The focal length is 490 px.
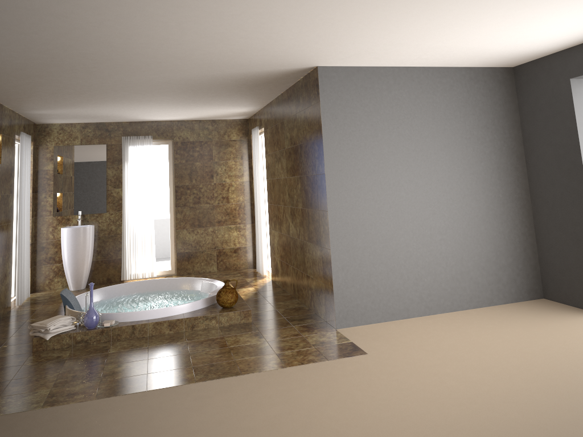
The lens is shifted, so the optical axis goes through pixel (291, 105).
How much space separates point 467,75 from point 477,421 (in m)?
3.49

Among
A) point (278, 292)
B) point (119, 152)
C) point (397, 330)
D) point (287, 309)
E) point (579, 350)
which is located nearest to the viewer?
point (579, 350)

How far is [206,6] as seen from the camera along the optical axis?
312cm

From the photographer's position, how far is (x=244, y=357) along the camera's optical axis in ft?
13.0

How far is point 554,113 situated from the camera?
5.00 metres

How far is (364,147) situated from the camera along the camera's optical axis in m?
4.92

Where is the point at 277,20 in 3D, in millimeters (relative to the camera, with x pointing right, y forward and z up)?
(-99, 3477, 598)

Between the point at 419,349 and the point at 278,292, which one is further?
the point at 278,292

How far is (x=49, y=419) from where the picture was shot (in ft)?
10.1

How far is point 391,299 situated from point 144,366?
90.4 inches

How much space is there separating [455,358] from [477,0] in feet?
8.59

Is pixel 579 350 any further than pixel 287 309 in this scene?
No

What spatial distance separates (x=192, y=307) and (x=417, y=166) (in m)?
2.72

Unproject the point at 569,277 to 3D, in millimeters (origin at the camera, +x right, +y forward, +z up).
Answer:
(2742, 4850, -1696)

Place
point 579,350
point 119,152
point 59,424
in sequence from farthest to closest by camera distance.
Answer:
point 119,152, point 579,350, point 59,424

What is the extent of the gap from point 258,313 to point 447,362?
228 centimetres

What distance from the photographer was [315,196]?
5.07m

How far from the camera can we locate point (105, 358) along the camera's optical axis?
162 inches

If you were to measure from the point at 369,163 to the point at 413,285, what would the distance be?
1.27 metres

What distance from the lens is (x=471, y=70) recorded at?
213 inches

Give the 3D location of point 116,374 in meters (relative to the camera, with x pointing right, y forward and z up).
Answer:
(-1.33, 3.75, -2.05)

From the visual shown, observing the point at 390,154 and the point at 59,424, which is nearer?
the point at 59,424

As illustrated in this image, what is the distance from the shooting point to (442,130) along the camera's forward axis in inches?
204
